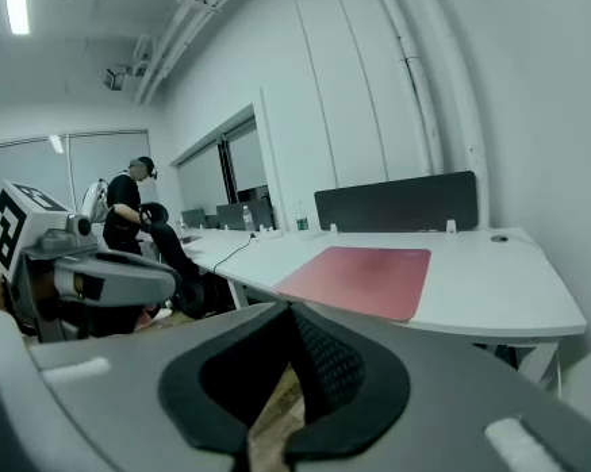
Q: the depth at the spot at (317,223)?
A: 53.3 inches
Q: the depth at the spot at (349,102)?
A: 37.2 inches
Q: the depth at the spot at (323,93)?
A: 39.9 inches
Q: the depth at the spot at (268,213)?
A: 58.5 inches
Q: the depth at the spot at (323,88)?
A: 39.3 inches
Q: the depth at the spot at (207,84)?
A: 64.6 inches
